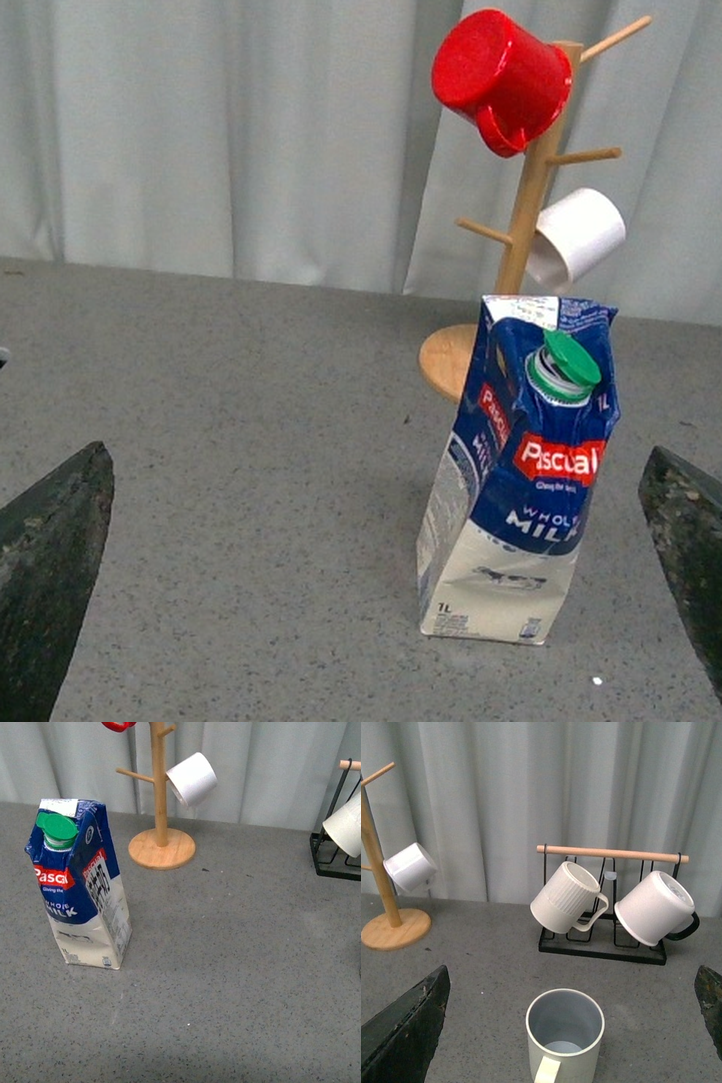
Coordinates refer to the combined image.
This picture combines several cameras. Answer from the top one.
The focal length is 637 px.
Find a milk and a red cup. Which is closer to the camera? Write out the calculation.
Milk: at (521, 486), depth: about 28.3 cm
Red cup: at (500, 81), depth: about 39.8 cm
Comparison: 28.3 < 39.8
Answer: milk
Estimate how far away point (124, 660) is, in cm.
35.1
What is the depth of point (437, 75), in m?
0.43
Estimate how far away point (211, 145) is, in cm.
65.0
